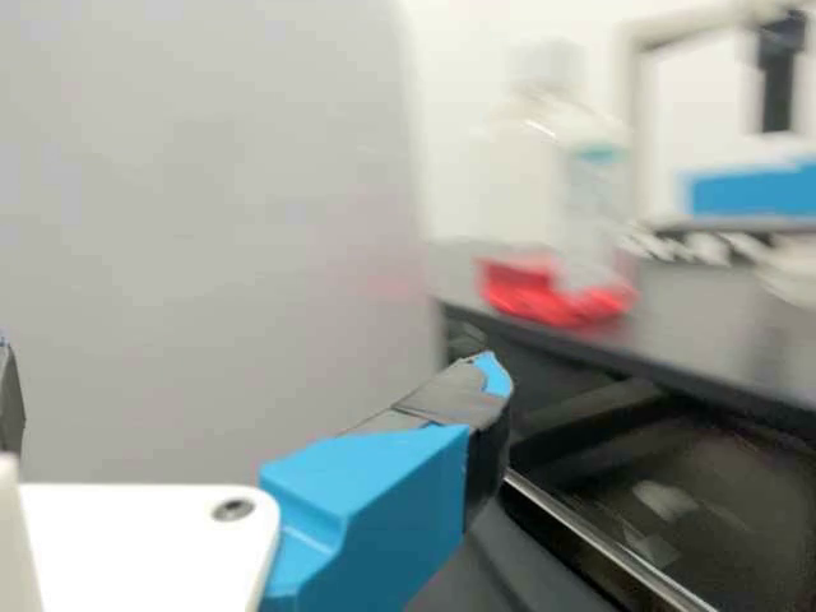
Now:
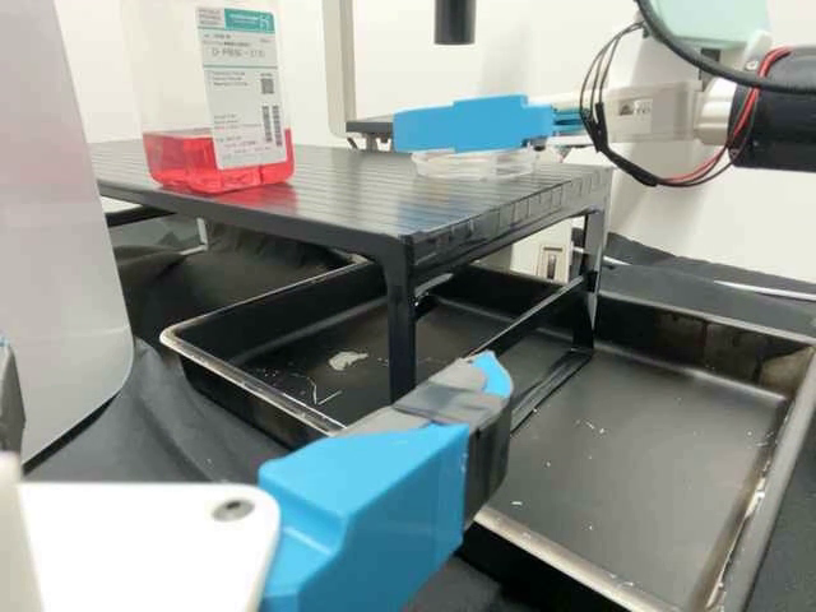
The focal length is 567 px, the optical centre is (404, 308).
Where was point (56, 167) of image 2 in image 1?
[409, 293]
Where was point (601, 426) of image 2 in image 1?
out of view
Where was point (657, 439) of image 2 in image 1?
out of view
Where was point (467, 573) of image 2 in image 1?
out of view
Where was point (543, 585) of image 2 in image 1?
out of view
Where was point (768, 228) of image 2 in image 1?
out of view
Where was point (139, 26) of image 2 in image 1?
[496, 167]
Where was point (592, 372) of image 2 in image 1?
out of view
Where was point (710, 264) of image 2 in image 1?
out of view
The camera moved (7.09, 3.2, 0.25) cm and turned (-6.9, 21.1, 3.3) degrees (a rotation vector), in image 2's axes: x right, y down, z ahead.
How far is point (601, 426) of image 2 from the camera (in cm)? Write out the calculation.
In image 1: out of view, so can't triangulate
Depth by eye ~ 36.3 cm
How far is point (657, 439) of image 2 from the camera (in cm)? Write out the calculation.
In image 1: out of view, so can't triangulate
Depth by eye ~ 34.9 cm
